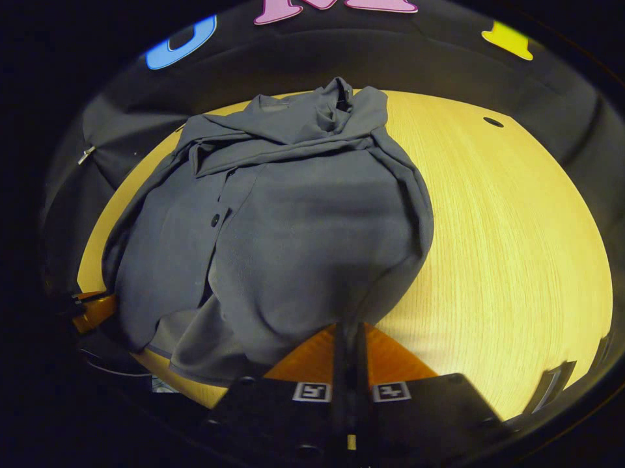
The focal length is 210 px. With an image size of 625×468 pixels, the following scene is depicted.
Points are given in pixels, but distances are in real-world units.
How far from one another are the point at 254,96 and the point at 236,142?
0.38m

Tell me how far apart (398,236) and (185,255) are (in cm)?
20.8

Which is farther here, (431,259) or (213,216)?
(213,216)

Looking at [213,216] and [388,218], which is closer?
[388,218]

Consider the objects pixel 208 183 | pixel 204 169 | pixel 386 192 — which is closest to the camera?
pixel 386 192

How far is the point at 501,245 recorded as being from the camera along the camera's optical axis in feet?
0.46

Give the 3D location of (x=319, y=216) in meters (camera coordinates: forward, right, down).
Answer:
(0.191, 0.006, -0.019)

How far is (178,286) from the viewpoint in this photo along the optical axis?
0.17 meters

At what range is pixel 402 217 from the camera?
174 mm

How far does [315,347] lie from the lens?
104 mm

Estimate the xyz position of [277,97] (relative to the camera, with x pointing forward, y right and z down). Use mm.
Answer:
(491, -126, -459)

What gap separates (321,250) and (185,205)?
0.666 feet

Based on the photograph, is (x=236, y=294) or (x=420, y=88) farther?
(x=420, y=88)

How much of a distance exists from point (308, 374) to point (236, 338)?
8.4cm

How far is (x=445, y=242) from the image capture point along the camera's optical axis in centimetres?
15.8

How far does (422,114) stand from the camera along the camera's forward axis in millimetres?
310

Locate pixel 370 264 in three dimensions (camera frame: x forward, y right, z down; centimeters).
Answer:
(15.4, 4.4, 2.6)

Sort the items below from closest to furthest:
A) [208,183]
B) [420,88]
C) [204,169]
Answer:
1. [208,183]
2. [204,169]
3. [420,88]

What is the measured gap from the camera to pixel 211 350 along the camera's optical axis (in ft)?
0.42

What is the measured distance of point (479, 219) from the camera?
0.16 m

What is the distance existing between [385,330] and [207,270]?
158 mm

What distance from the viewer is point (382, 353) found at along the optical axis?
0.298ft

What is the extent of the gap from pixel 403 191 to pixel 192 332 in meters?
0.24
